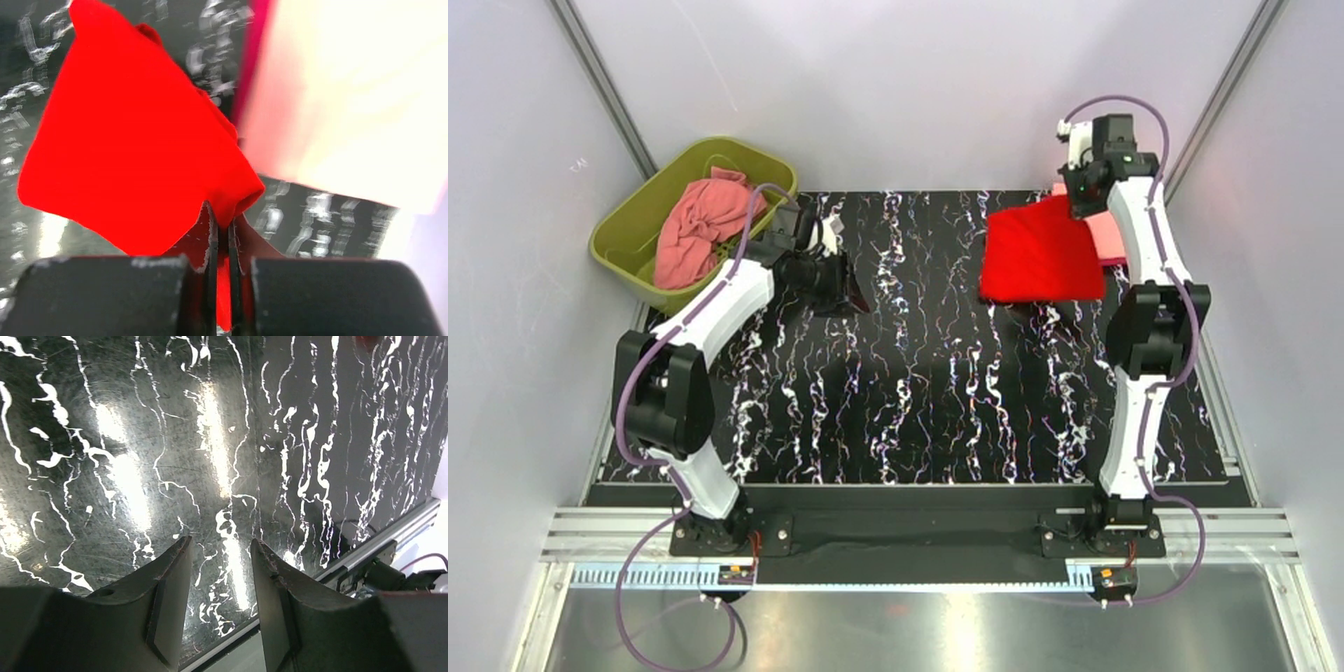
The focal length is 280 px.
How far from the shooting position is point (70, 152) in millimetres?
223

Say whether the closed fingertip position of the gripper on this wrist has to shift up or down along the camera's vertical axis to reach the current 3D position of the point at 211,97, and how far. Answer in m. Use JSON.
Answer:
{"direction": "up", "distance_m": 0.098}

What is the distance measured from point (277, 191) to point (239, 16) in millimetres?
194

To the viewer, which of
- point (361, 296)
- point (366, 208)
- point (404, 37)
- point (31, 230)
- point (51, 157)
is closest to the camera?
point (361, 296)

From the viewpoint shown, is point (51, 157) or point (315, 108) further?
point (315, 108)

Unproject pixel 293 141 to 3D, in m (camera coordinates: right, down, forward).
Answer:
(0.067, -0.030, 0.275)

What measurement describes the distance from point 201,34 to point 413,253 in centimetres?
37.8

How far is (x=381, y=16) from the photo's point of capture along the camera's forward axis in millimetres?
260

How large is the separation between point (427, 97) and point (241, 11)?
0.695ft

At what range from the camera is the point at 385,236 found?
35.3 centimetres

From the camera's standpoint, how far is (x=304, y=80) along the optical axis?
26.4 cm

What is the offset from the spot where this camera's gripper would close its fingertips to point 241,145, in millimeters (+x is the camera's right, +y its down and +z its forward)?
(17, -44, 124)

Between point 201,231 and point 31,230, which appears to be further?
point 31,230

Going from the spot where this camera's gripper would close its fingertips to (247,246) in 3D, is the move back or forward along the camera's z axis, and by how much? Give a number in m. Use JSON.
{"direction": "back", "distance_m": 0.064}

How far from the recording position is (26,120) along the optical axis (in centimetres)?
27.3

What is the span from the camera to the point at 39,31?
260 millimetres

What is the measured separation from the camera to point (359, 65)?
0.874 feet

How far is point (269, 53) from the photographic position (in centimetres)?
25.6

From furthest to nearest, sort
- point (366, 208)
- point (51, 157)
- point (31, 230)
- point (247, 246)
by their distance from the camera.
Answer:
point (366, 208), point (31, 230), point (51, 157), point (247, 246)

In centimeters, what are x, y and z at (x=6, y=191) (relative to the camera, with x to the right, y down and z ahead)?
(-23.1, 2.2, 28.4)

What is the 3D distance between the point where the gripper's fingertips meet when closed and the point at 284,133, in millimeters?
148

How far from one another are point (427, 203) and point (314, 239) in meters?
0.133

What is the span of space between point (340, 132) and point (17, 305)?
28.9 centimetres

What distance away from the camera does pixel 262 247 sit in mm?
85

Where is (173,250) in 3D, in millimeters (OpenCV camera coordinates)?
(-16, 24, 81)

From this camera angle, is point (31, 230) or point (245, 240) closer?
point (245, 240)
